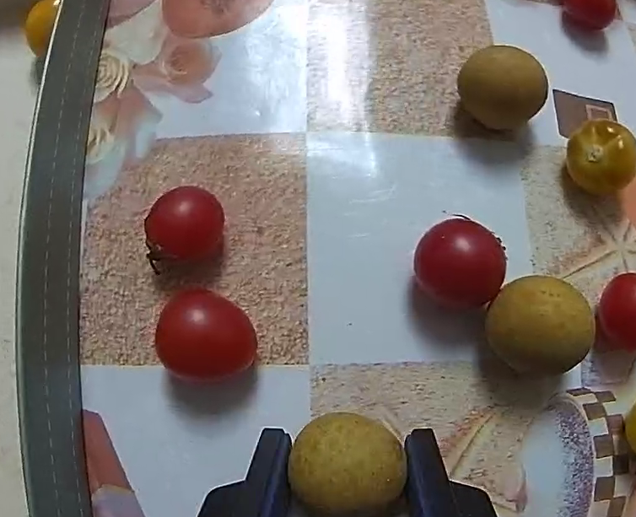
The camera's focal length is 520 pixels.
- How far into the scene is pixel column 605, row 4, counting from the camera?
(A) 6.0 inches
(B) 19.0 inches
(C) 10.7 inches
- A
- Compute the depth of pixel column 338, row 481 in camera coordinates.
(A) 2.2 inches
(B) 3.9 inches
(C) 7.0 inches
- B
- What's the z-distance of pixel column 291, row 56 from the camera?
(A) 6.1 inches
(B) 8.6 inches
- A
